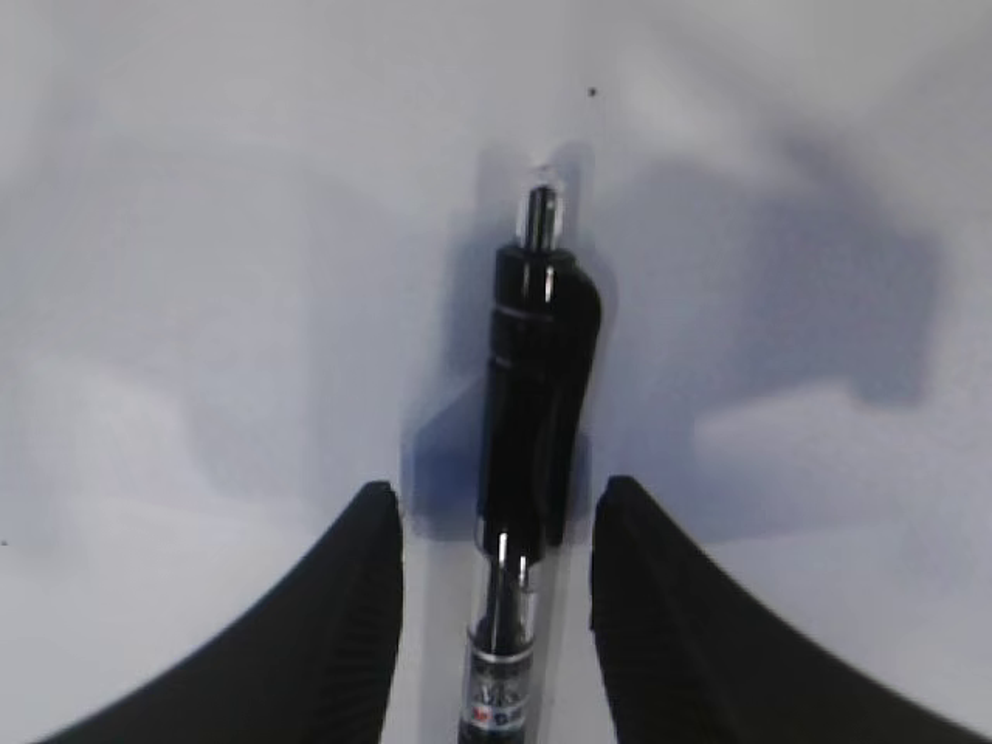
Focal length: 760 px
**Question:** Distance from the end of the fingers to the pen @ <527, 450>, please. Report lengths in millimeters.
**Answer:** Estimated at 14 mm.

